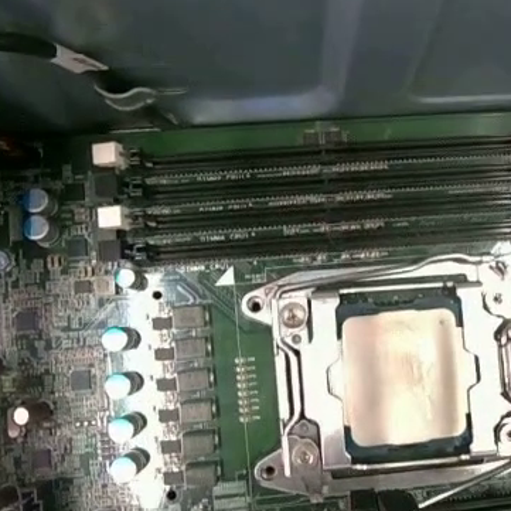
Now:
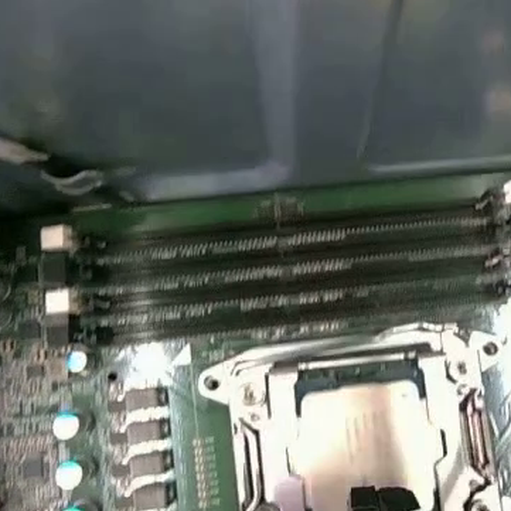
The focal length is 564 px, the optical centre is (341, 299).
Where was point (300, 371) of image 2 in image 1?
[341, 296]
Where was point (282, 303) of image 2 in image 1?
[324, 229]
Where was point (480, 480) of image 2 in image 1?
[510, 406]
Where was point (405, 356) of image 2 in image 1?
[443, 285]
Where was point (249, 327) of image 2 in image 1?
[292, 252]
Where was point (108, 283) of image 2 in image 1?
[155, 203]
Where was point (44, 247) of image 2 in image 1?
[96, 162]
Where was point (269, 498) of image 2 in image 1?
[309, 416]
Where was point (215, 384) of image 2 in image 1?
[258, 305]
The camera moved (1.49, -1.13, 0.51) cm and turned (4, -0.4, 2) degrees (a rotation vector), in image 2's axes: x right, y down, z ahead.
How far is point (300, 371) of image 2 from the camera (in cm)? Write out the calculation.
In image 1: (341, 296)
Lens distortion: small
Without the rotation = (341, 296) rotated by (-4, 0.4, -2) degrees = (346, 335)
Shift in x = 346 - 300 = 46 px
Pixels from centre = 346 - 341 = 5 px
Depth = (focal length * move right - pixels from centre * move ahead) / shift = (564 * 1.49 - 5 * 0.51) / 46 = (840.36 - 2.55) / 46 = 837.81 / 46 = 18.2 cm
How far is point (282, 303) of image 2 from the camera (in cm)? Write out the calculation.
In image 1: (324, 229)
Lens distortion: small
Without the rotation = (324, 229) rotated by (-4, 0.4, -2) degrees = (326, 269)
Shift in x = 326 - 282 = 44 px
Pixels from centre = 326 - 341 = -15 px
Depth = (focal length * move right - pixels from centre * move ahead) / shift = (564 * 1.49 - (-15) * 0.51) / 44 = (840.36 - (-7.65)) / 44 = 848.01 / 44 = 19.3 cm
